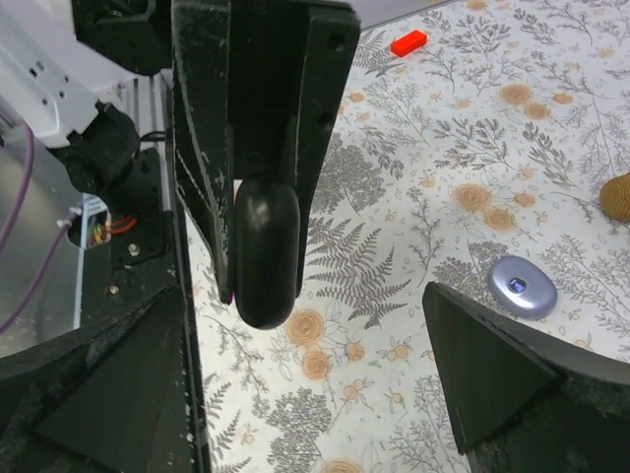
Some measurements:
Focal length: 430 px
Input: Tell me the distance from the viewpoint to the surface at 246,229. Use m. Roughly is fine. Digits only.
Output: 0.16
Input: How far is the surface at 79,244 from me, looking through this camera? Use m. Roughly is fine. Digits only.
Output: 0.55
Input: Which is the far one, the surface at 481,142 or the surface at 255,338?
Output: surface at 481,142
